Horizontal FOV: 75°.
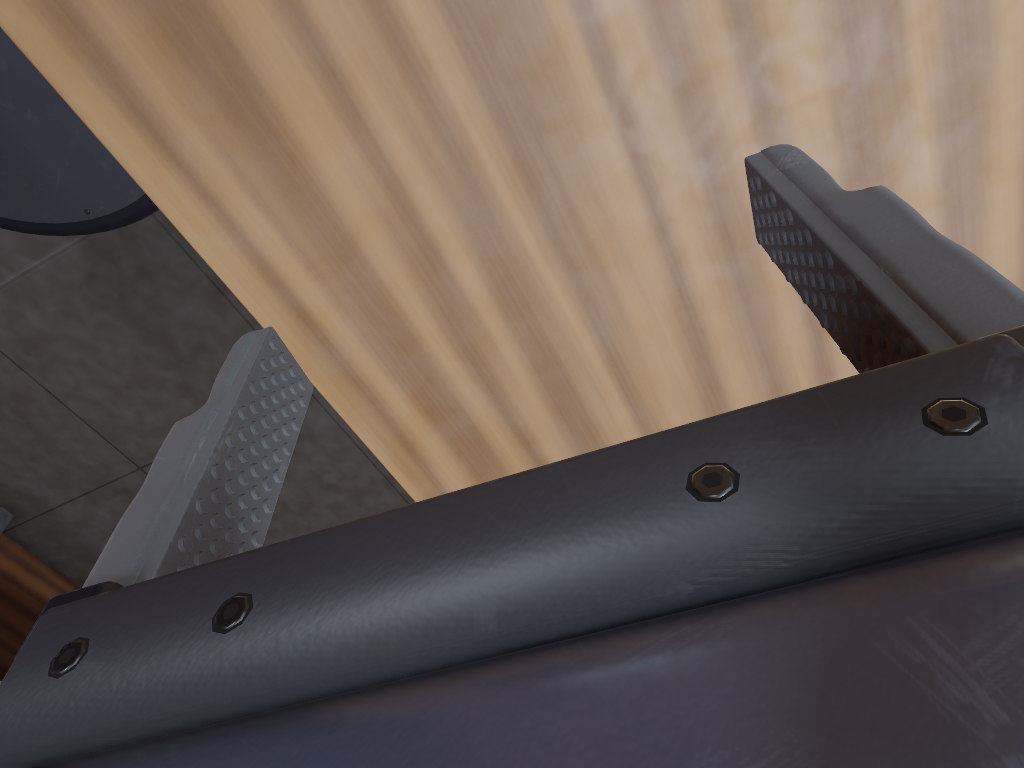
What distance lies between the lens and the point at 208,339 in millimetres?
1432

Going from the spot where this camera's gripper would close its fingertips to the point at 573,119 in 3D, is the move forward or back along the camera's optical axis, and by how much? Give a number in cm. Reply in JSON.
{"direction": "forward", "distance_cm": 26.0}

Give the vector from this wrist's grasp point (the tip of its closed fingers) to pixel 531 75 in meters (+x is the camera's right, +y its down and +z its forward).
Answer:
(0.013, -0.159, 0.244)

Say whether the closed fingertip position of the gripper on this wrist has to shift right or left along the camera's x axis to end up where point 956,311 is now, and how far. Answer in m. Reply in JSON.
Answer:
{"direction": "right", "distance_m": 0.056}

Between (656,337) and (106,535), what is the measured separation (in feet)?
5.878

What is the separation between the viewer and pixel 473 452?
57.7cm

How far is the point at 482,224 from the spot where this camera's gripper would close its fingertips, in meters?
0.311

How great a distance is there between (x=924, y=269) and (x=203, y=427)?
0.407ft

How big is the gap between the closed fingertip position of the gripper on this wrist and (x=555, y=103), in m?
0.295

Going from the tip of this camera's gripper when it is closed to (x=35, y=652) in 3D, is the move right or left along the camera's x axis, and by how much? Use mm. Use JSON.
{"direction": "left", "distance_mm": 53}

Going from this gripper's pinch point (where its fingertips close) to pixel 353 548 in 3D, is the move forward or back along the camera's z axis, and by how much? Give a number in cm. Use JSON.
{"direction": "back", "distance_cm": 8.3}

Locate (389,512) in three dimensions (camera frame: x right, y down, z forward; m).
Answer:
(-0.013, 0.014, 0.073)

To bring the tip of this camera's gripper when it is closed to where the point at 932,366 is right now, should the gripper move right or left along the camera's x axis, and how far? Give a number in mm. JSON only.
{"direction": "right", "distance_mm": 40}

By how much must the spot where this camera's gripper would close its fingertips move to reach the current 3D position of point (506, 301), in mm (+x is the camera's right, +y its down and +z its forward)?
(-3, -37, 335)

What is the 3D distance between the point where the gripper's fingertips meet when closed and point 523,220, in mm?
311

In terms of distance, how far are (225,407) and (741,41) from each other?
380 millimetres

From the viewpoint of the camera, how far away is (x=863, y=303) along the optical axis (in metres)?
0.097

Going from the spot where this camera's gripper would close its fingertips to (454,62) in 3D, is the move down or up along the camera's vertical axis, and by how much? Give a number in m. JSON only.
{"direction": "up", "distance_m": 0.164}

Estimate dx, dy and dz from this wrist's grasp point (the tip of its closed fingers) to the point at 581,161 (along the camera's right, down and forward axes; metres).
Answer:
(0.046, -0.119, 0.276)

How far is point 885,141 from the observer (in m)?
0.430
